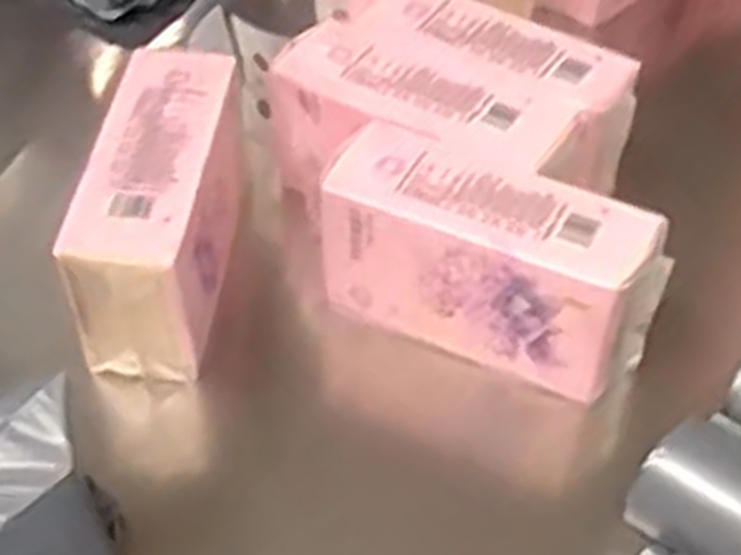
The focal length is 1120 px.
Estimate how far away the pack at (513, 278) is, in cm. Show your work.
Endpoints: (319, 196), (627, 312)
True size: about 24.8 cm
Size in pixels = sqrt((627 - 319)^2 + (312 - 196)^2) = 329 px
Distance from the camera = focal length * true size / size in pixels = 1120 * 24.8 / 329 = 84.4 cm
